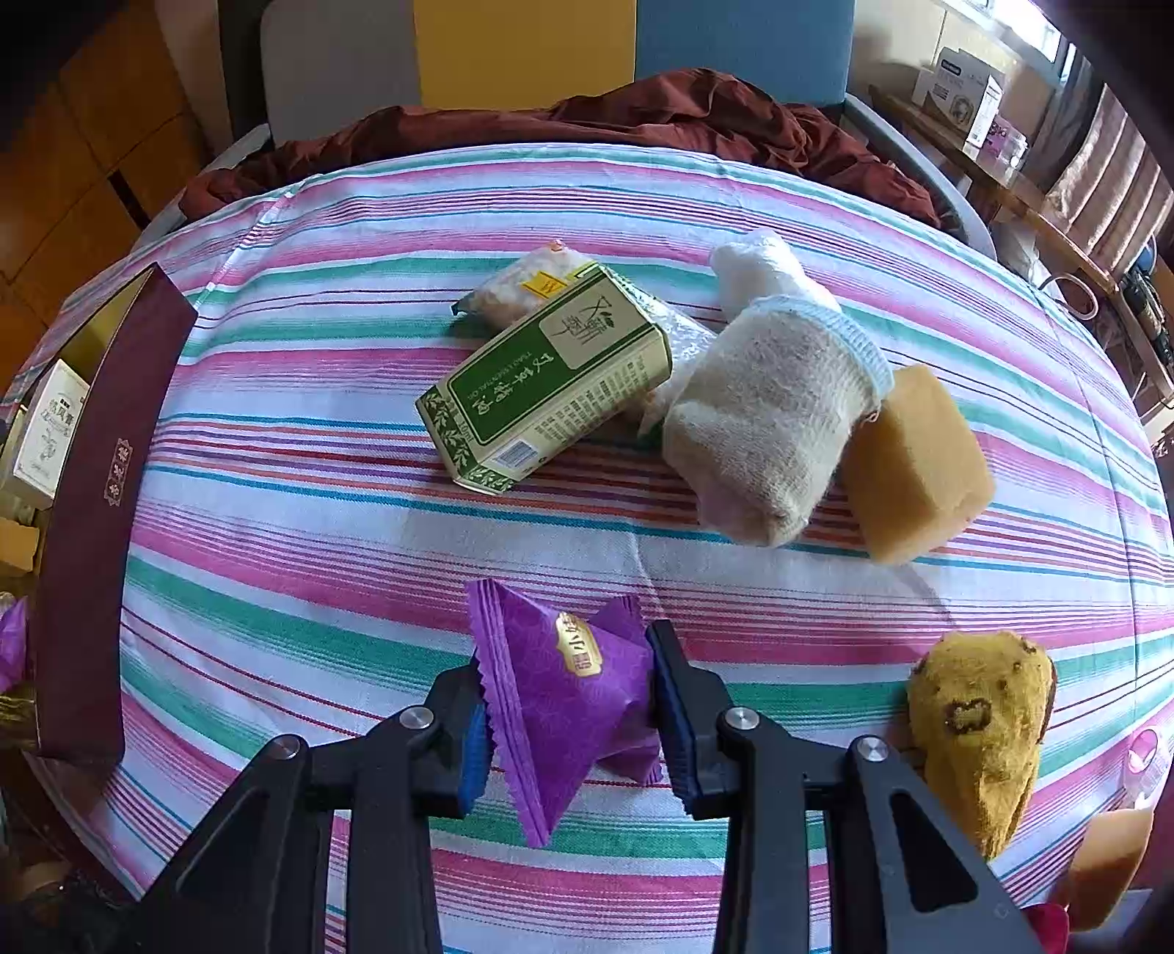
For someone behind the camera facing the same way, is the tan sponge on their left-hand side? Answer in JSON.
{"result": "no"}
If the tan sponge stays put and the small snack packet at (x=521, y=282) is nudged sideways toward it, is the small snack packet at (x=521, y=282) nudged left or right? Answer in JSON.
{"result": "right"}
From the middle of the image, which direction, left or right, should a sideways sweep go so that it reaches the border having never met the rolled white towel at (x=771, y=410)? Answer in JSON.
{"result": "left"}
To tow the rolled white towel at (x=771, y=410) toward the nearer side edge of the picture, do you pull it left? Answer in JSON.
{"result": "no"}
